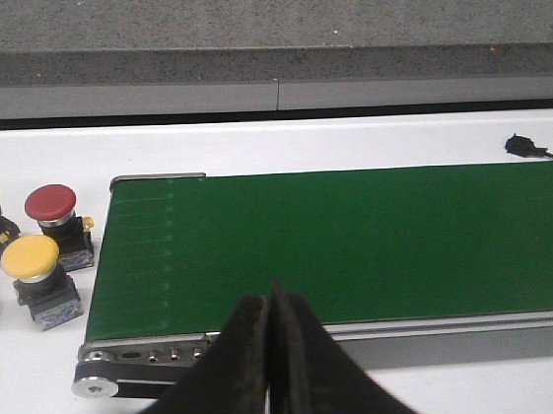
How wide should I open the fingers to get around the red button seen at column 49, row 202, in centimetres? 3.7 centimetres.
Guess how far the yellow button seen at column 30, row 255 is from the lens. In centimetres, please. 34.4 centimetres.
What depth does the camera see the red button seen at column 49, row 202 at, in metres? 0.380 metres.
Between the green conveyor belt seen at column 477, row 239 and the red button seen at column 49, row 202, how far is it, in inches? 13.1 inches.
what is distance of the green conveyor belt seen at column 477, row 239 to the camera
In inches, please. 14.6 inches.
